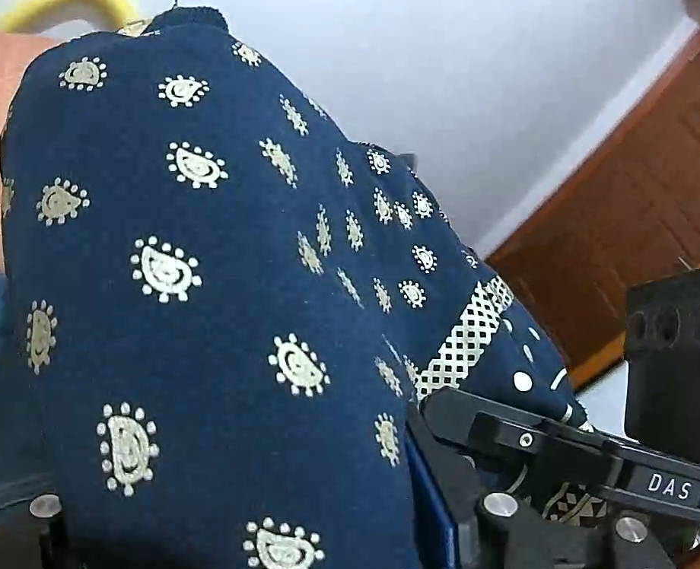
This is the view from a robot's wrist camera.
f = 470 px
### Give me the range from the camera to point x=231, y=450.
It's roughly 7.0 cm from the lens.

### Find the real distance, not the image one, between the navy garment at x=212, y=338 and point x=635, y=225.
I get 222.3 cm.

